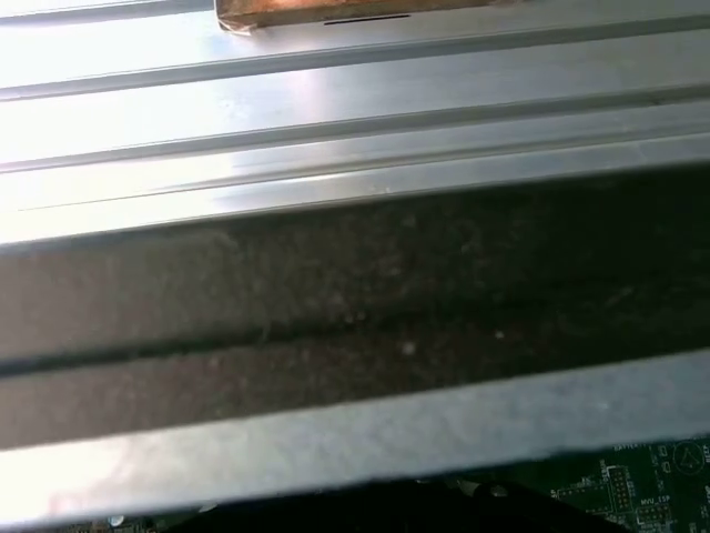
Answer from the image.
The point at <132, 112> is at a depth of 20.9 cm.
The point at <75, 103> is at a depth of 20.8 cm.
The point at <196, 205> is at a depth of 20.3 cm.
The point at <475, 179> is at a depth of 20.8 cm.
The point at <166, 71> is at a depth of 21.4 cm.
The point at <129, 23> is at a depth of 21.5 cm.
